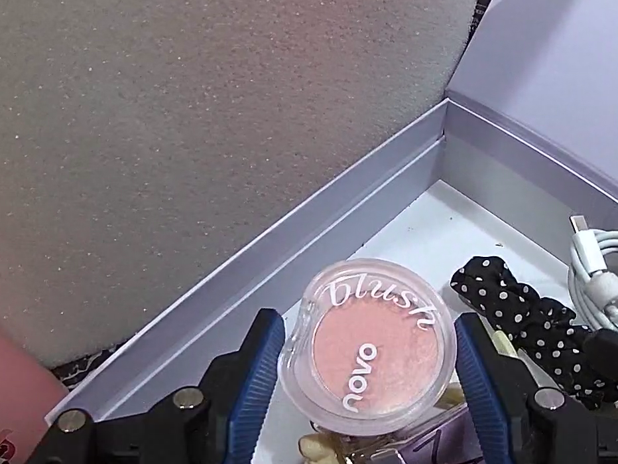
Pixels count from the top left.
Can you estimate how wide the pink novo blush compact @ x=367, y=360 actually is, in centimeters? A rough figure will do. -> About 5 cm.
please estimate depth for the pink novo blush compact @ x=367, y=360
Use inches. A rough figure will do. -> Maybe 4 in.
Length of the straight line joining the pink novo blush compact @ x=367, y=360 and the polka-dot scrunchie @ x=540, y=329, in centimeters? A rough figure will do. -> Around 8 cm, point to point.
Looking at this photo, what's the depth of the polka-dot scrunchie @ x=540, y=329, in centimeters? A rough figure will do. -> I'd estimate 15 cm.
